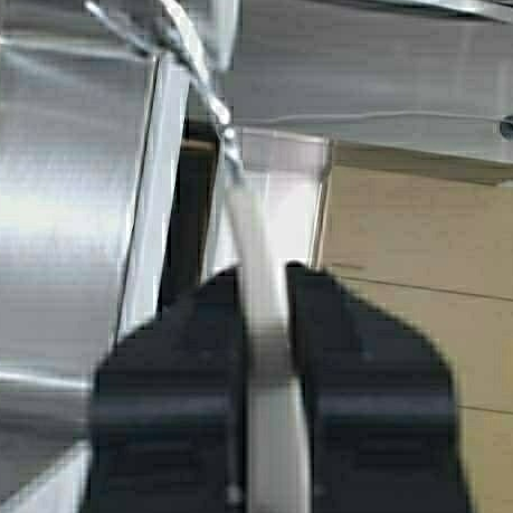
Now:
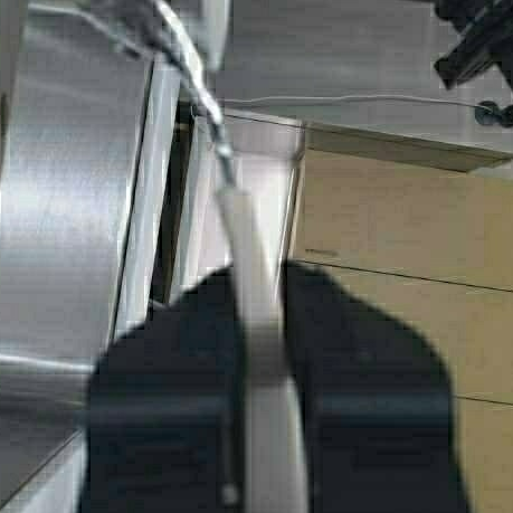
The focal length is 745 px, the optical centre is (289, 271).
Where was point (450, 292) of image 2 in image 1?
[481, 307]
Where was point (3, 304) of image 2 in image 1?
[10, 322]
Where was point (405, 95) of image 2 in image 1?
[430, 110]
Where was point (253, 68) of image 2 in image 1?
[278, 87]
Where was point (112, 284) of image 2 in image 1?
[112, 302]
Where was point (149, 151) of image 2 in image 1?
[149, 172]
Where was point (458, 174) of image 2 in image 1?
[487, 188]
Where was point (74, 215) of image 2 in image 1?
[77, 235]
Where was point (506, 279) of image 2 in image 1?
out of view
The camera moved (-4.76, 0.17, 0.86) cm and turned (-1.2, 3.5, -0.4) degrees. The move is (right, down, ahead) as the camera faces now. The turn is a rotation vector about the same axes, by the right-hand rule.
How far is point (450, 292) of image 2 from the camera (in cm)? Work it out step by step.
Match in image 1: (481, 307)
Lens distortion: small
Without the rotation = (481, 307) rotated by (1.2, -3.5, 0.4) degrees = (433, 292)
Disparity in x = 433 - 450 = -17 px
Pixels from centre = 433 - 289 = 144 px
Depth = (focal length * move right - pixels from centre * move ahead) / disparity = (745 * (-4.76) - 144 * 0.86) / (-17) = (-3546.2 - 123.84) / (-17) = -3670.04 / (-17) = 215.9 cm
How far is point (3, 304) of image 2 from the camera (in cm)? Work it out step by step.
Match in image 1: (10, 322)
Lens distortion: small
Without the rotation = (10, 322) rotated by (1.2, -3.5, 0.4) degrees = (-43, 305)
Disparity in x = -43 - 3 = -46 px
Pixels from centre = -43 - 289 = -332 px
Depth = (focal length * move right - pixels from centre * move ahead) / disparity = (745 * (-4.76) - (-332) * 0.86) / (-46) = (-3546.2 - (-285.52)) / (-46) = -3260.68 / (-46) = 70.9 cm
